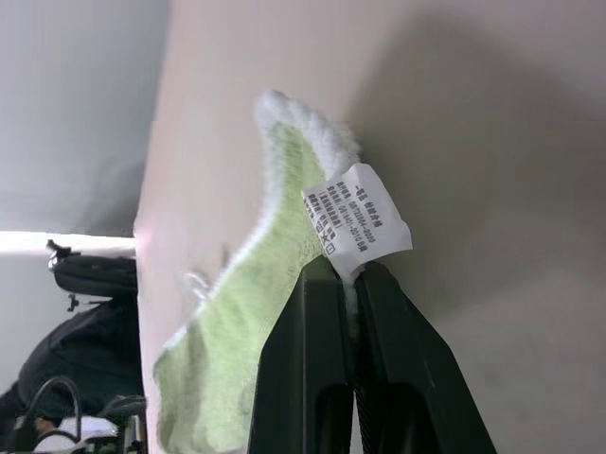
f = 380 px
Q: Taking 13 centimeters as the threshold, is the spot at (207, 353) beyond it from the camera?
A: Yep
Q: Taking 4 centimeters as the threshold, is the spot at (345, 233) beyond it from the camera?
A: Yep
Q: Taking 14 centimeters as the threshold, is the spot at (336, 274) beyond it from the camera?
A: Nope
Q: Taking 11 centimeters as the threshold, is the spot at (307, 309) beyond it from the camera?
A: Nope
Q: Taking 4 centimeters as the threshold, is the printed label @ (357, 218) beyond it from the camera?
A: Yep
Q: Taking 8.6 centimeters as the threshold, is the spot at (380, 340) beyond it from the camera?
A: Nope
